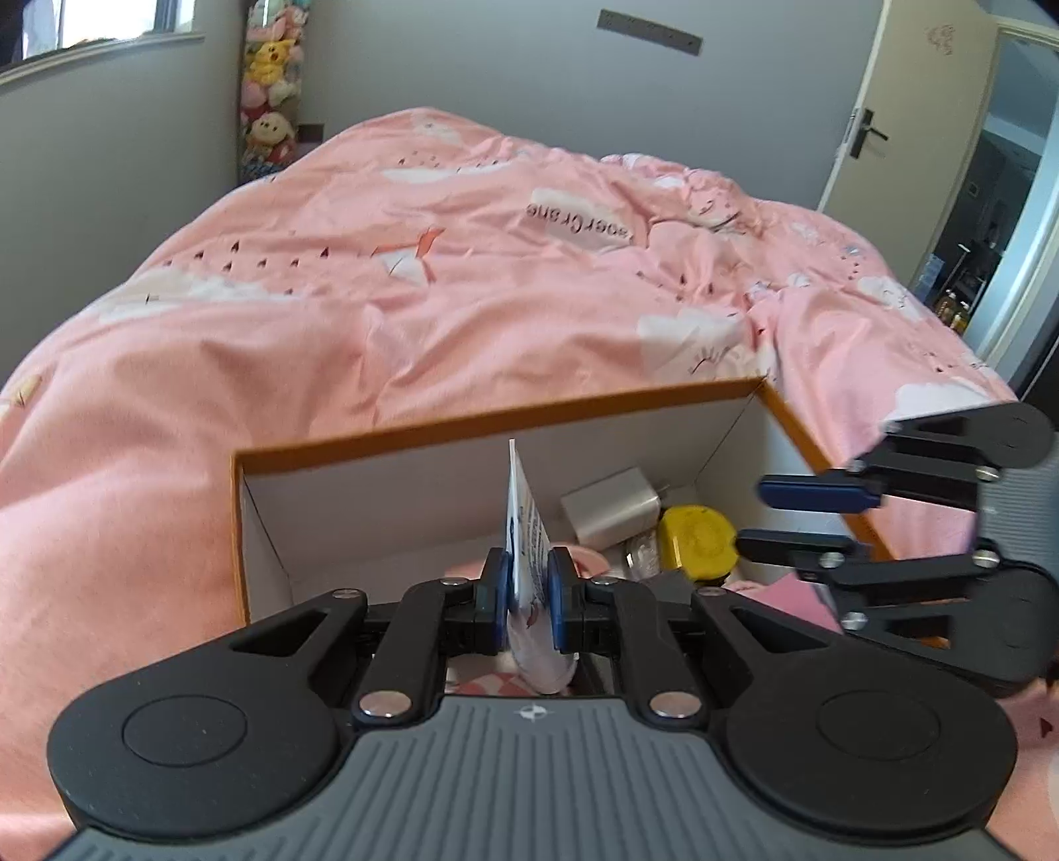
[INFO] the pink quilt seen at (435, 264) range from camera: 19.7 in
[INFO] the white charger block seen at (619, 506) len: 2.2 in
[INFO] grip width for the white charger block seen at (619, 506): 1.5 in
